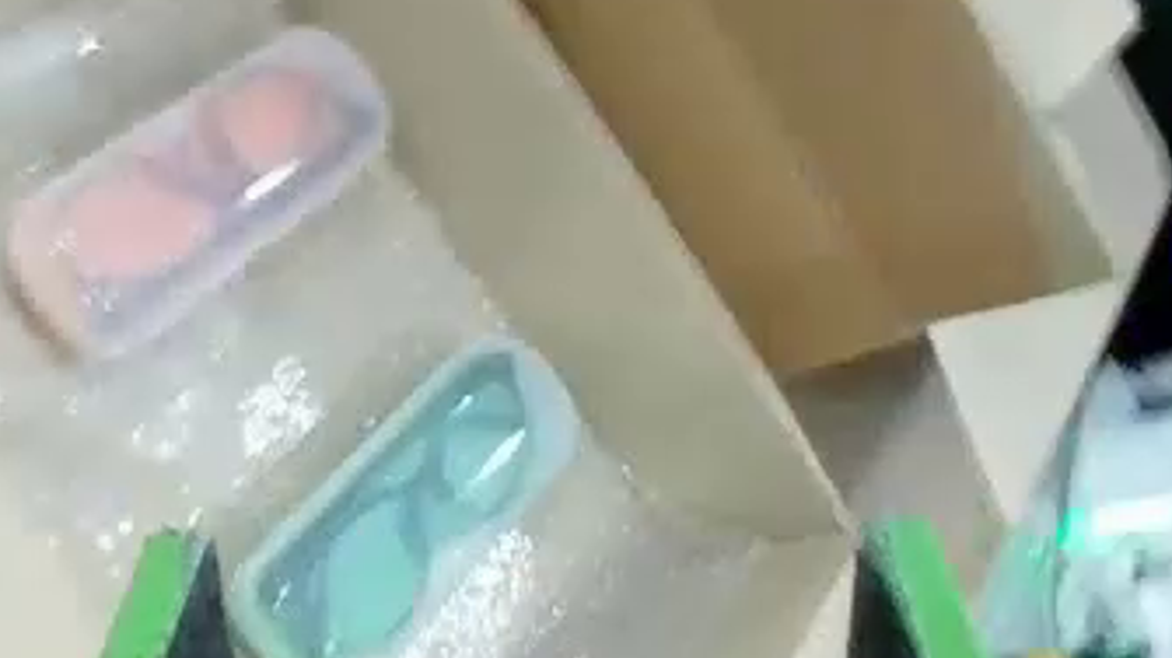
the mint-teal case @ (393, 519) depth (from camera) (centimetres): 43.3
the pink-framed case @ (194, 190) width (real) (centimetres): 6.2
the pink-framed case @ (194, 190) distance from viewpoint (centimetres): 44.3
